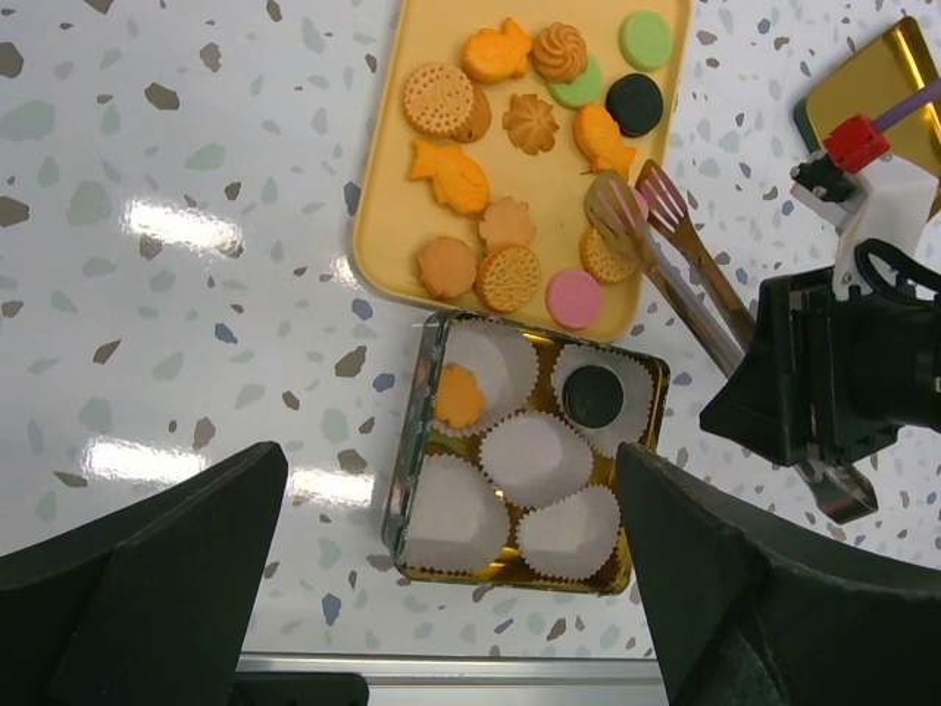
Horizontal direction for moving the yellow tray at pixel 400,214 to the pink cookie at pixel 574,293? (left/right)
Answer:
right
Taking the yellow tray at pixel 400,214 as reference, does the black cookie at pixel 635,99 lie to the right or left of it in the picture?
Answer:
right
Are the gripper's fingertips right or left of the orange cookie at pixel 510,271 from this viewpoint?
Answer:
left
If the robot picked up the black cookie at pixel 635,99 and carried it over to the yellow tray at pixel 400,214, would it move up or down in the image?
Answer:
down
